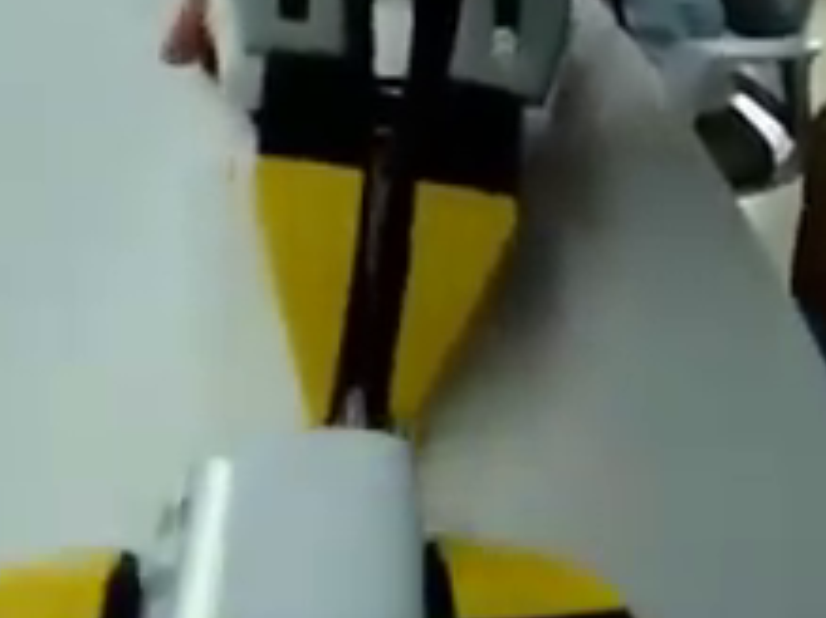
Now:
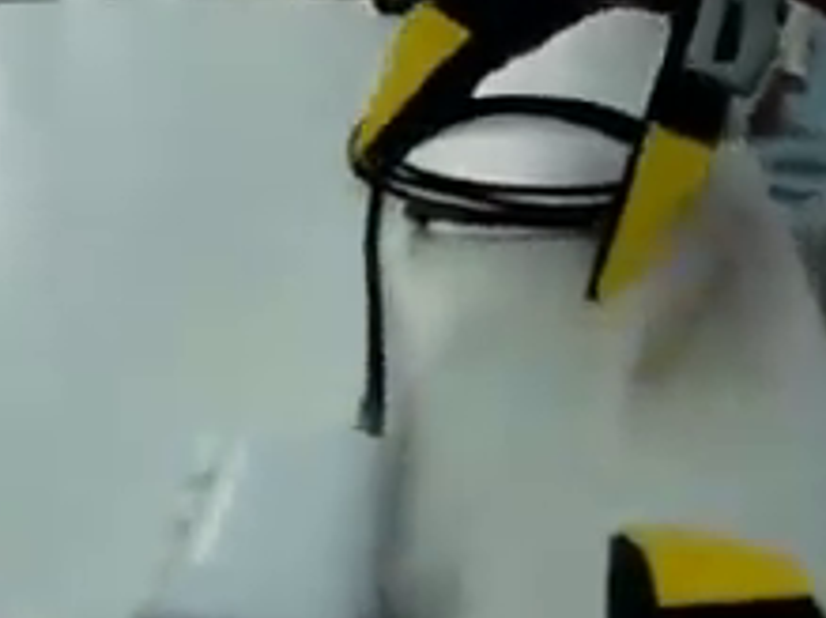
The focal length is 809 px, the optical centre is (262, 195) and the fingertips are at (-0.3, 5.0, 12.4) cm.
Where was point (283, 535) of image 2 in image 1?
[294, 610]
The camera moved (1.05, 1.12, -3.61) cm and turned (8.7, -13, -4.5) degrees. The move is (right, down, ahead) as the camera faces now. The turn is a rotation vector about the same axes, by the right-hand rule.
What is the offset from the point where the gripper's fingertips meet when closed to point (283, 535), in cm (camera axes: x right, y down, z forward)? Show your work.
Same point in image 1: (294, 610)
Lens distortion: significant, but it mostly cancels in the depth
Without the rotation = (294, 610) rotated by (-8.7, 13, 4.5) degrees = (453, 807)
Parallax in y = 807 - 535 = 272 px
Pixels from centre = 807 - 195 = 612 px
Depth = (focal length × move down - pixels from centre × move ahead) / parallax = (809 × 1.12 - 612 × (-3.61)) / 272 = (906.08 - (-2209.32)) / 272 = 3115.4 / 272 = 11.5 cm
Right of the camera ≈ 0.3 cm
Down from the camera ≈ 5.1 cm
Offset = (right, down, depth) - fingertips = (0.3, 5.1, 11.5) - (-0.3, 5.0, 12.4) = (0.6, 0.1, -0.9) cm
Between the fingers? yes
